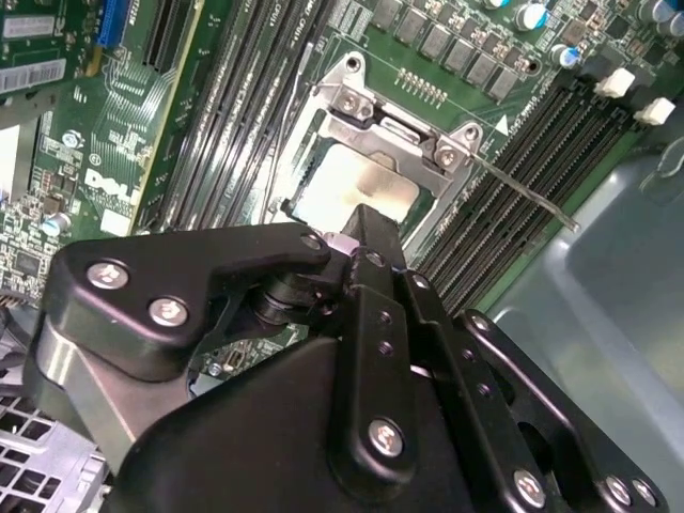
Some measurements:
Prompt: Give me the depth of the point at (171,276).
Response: 7.7 cm

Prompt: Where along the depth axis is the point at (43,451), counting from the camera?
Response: 23.8 cm

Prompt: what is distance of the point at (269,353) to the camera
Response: 24.3 cm

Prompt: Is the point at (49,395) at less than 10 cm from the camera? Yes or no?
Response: yes

